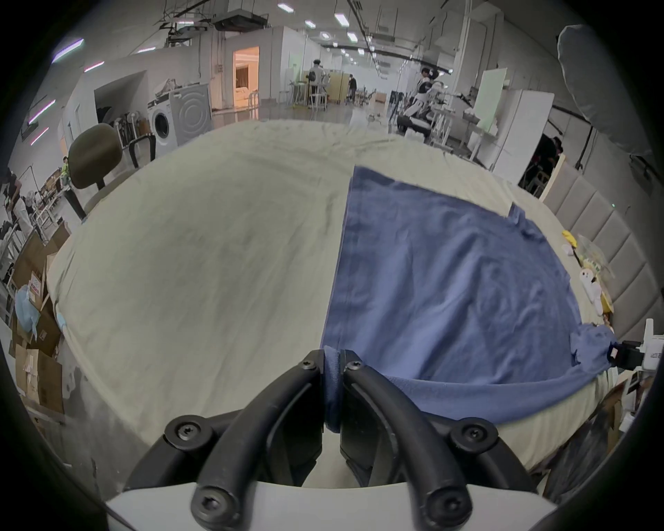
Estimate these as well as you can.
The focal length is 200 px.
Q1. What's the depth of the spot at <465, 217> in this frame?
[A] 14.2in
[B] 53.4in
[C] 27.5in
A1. A

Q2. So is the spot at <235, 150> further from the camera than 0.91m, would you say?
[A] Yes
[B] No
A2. B

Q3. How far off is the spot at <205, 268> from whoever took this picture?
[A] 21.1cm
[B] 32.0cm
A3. A

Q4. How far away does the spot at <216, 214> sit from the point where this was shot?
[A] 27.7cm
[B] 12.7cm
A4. A

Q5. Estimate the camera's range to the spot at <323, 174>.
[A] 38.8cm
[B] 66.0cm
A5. A

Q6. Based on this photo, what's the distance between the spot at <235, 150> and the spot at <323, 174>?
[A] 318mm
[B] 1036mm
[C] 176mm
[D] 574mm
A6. A

